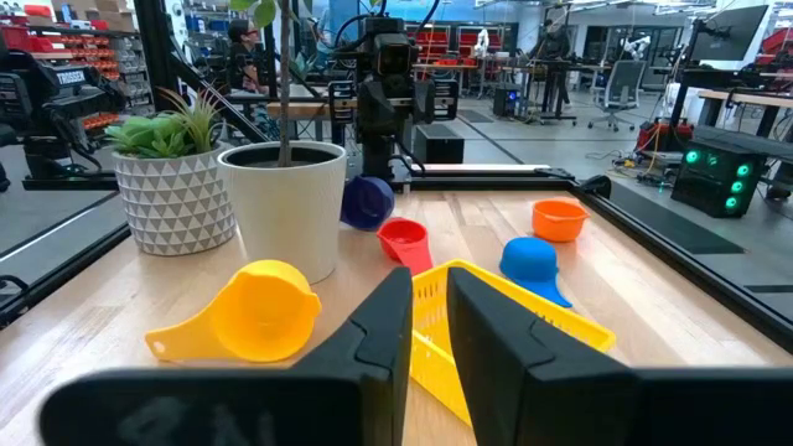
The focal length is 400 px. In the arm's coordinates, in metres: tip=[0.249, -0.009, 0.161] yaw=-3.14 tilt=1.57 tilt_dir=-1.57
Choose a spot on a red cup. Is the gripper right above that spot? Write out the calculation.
Red cup: pixel (405, 238)
Spot straight below the gripper: below the picture
Gap right in the picture ~ 0.000 m
Gap up in the picture ~ 0.387 m
Picture right, in the arm's axes = (cos(yaw), sin(yaw)) = (cos(-3.14), sin(-3.14)) = (-1.000, -0.002)
Picture up, in the arm's axes = (-sin(yaw), cos(yaw)) = (0.002, -1.000)
Move = gap right * picture right + gap up * picture up = 0.000 * (-1.000, -0.002) + 0.387 * (0.002, -1.000) = (0.001, -0.387) m
Target = tip + move = (0.249, -0.009) + (0.001, -0.387) = (0.250, -0.396) m
Distance to move = sqrt(0.001**2 + (-0.387)**2) = 0.387 m
Lined up (within 0.02 m)? 0.387 >= 0.02, so no
